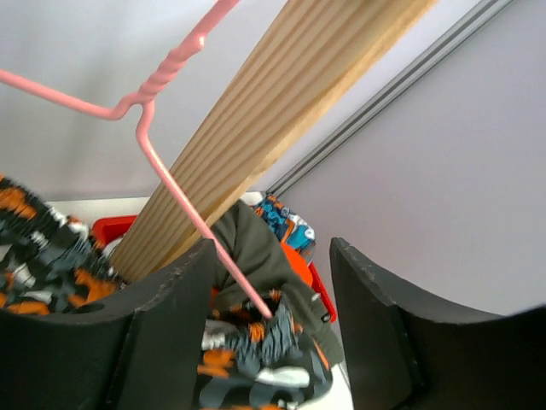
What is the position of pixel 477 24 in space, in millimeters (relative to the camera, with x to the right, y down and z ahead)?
(357, -318, 591)

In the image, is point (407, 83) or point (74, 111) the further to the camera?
point (407, 83)

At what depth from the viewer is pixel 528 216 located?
22.10 inches

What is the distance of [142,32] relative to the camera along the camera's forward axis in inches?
14.14

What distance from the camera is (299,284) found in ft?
1.56

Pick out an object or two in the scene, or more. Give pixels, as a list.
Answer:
- pink wire hanger (172, 184)
- bunched waistband (257, 360)

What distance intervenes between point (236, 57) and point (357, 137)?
40.7 centimetres

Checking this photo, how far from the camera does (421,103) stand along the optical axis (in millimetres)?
674

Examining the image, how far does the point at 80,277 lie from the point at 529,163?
2.169 feet

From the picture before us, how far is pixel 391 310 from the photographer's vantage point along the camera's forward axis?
7.4 centimetres

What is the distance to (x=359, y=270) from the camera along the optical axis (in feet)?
0.35

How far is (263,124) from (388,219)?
2.051 feet

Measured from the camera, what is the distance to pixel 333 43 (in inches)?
5.42

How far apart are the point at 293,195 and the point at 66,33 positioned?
26.05 inches

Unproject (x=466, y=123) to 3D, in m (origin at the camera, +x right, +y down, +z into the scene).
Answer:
(0.355, -0.150, 0.620)

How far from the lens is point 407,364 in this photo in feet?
0.21

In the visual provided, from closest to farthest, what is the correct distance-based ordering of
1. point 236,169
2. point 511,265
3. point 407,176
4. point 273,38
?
point 273,38 → point 236,169 → point 511,265 → point 407,176

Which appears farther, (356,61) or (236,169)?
(236,169)
